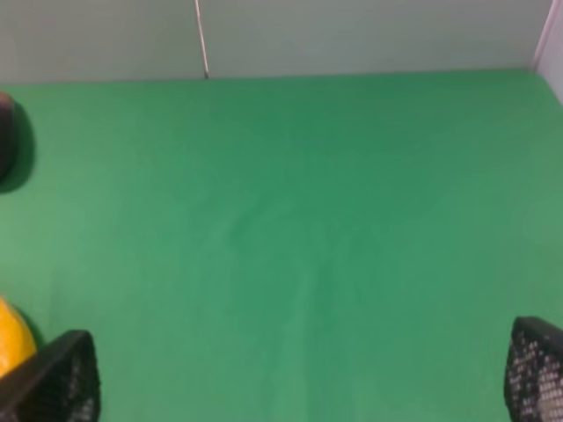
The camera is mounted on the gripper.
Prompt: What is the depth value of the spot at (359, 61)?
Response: 65.6 centimetres.

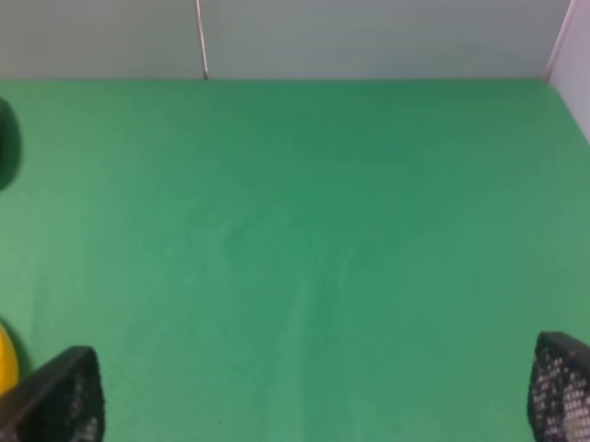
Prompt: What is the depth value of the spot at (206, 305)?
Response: 43.8 centimetres.

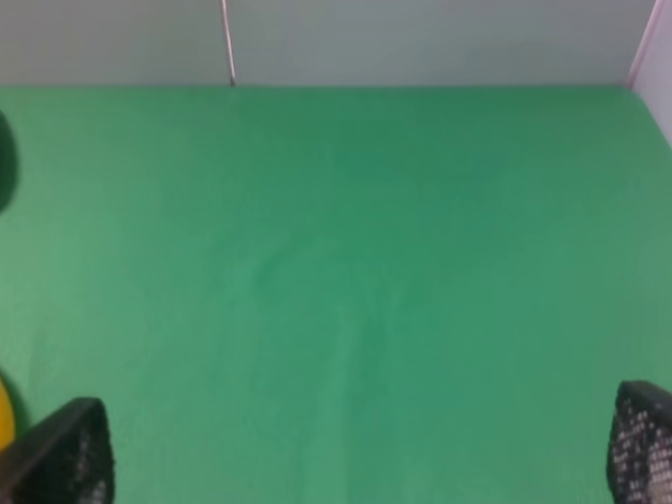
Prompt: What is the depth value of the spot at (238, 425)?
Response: 40.0 centimetres.

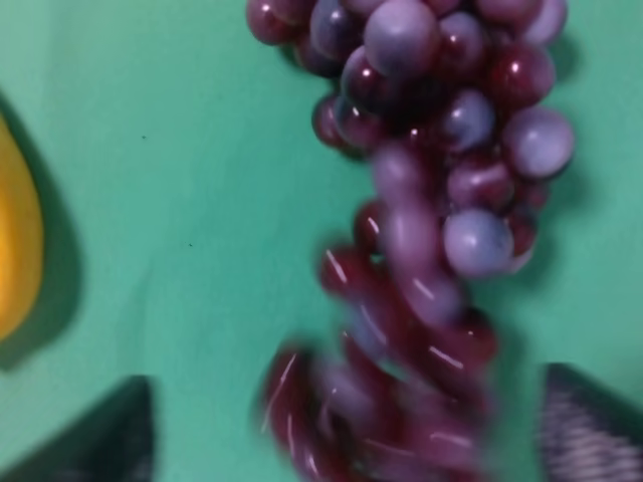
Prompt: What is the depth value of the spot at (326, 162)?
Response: 22.5 centimetres.

